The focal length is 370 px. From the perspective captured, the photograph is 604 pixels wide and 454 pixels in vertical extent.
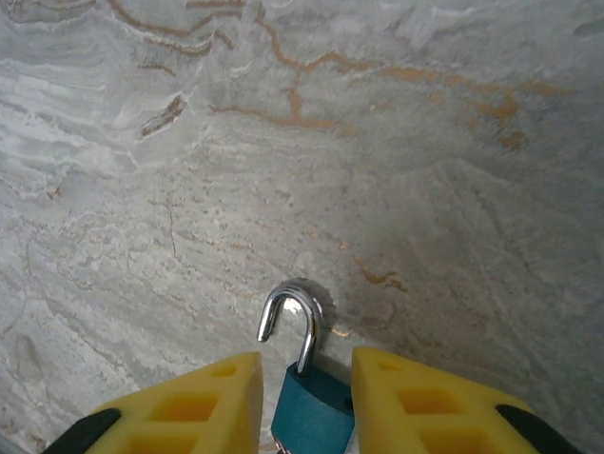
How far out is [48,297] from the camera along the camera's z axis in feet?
0.621

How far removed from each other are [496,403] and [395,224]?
45 mm

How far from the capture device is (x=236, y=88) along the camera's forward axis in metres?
0.111

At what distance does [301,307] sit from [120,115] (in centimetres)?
9.8

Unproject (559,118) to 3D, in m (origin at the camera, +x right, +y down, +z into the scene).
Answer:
(0.052, -0.022, 0.074)

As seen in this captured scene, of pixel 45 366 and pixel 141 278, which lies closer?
pixel 141 278

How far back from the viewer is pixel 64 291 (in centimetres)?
18.1

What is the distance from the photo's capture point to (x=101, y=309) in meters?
0.168

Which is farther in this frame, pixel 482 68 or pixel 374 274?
pixel 374 274

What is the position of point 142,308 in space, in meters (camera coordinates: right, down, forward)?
(-0.066, 0.034, 0.152)

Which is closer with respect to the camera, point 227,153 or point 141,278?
point 227,153

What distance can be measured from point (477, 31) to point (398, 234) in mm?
48

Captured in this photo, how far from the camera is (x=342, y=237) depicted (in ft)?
0.335

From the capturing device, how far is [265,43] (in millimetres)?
103

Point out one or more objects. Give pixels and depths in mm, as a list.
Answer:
- padlock [312, 417]: 104 mm

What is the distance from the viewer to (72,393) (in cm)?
19.6

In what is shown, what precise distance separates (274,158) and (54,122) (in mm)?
115

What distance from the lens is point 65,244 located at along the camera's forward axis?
173 millimetres
